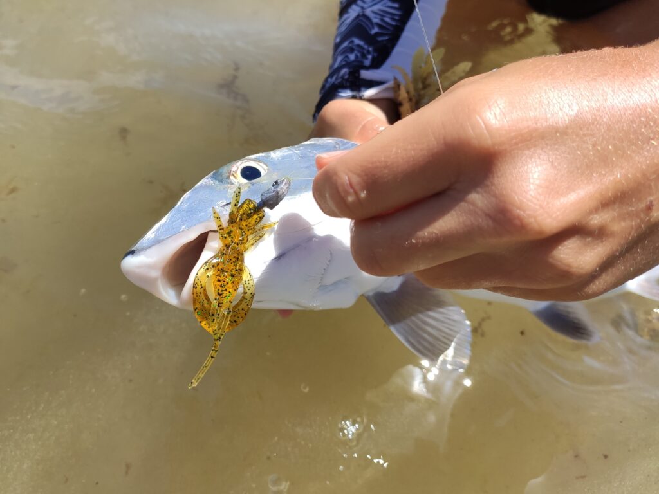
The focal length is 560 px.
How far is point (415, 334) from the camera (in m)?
0.27
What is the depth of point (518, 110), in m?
0.16
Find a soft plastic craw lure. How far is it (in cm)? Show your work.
Pixel: (231, 267)
Edges: (190, 386), (277, 181)
Span in pixels = sqrt((277 - 190)^2 + (386 - 181)^2) = 223 px
True span: about 8.0 cm
Distance from the camera = focal length * true span / span in pixels = 560 * 8.0 / 223 = 20.1 cm
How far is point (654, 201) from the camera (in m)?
0.18
